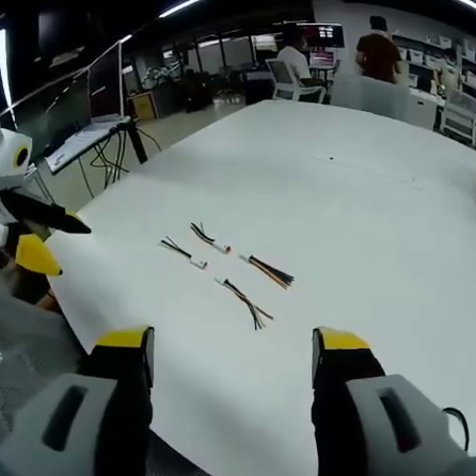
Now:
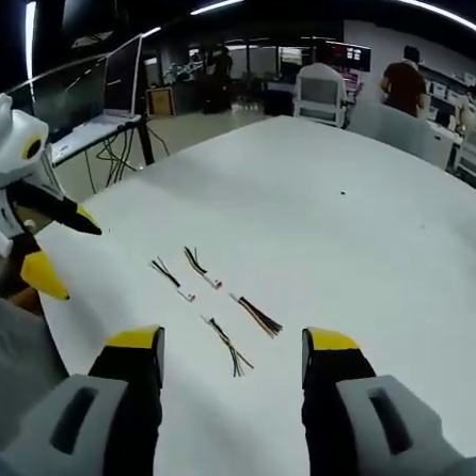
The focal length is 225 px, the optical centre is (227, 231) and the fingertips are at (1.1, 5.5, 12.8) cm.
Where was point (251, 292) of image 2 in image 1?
[260, 252]
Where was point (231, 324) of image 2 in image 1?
[244, 282]
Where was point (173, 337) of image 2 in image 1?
[191, 303]
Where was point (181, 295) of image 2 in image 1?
[194, 264]
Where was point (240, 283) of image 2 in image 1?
[249, 246]
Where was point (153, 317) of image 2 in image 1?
[167, 289]
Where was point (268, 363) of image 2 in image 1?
[286, 313]
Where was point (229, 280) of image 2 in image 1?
[237, 244]
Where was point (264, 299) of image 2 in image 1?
[272, 256]
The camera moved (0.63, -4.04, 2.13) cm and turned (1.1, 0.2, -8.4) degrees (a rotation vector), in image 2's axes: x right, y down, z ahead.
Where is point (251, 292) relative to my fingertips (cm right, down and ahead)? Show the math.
In image 1: (260, 252)
Lens distortion: too large to triangulate
Estimated depth ~ 28.7 cm
Right of the camera ~ 3.1 cm
Down from the camera ~ 8.0 cm
From the fingertips = (right, down, depth) - fingertips = (3.1, 8.0, 28.7) - (1.1, 5.5, 12.8) = (2.0, 2.5, 15.9) cm
Is that point where the fingertips would close? no
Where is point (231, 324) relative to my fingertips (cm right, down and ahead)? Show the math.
In image 1: (244, 282)
Lens distortion: too large to triangulate
Estimated depth ~ 25.4 cm
Right of the camera ~ 0.4 cm
Down from the camera ~ 11.2 cm
From the fingertips = (right, down, depth) - fingertips = (0.4, 11.2, 25.4) - (1.1, 5.5, 12.8) = (-0.7, 5.7, 12.6) cm
Is that point where the fingertips would close? no
